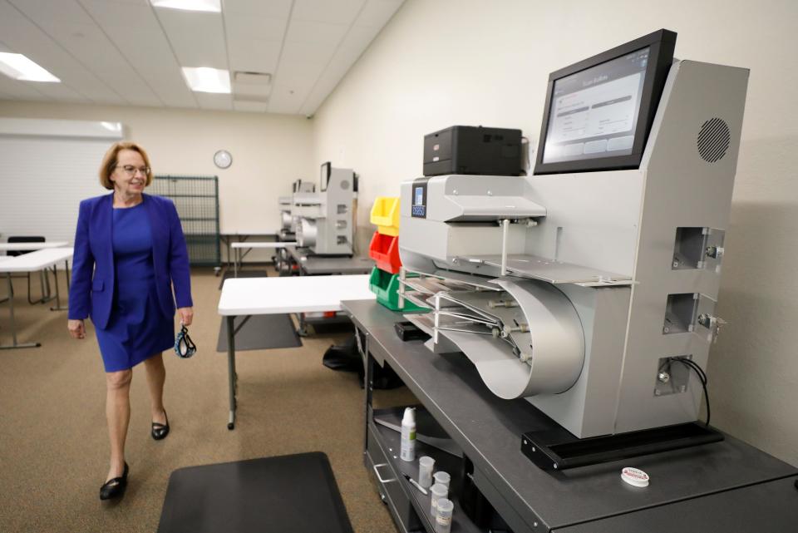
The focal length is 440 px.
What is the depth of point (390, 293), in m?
2.37
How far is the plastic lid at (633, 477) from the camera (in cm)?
95.8
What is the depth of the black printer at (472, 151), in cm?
176.0
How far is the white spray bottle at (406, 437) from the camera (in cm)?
173.5
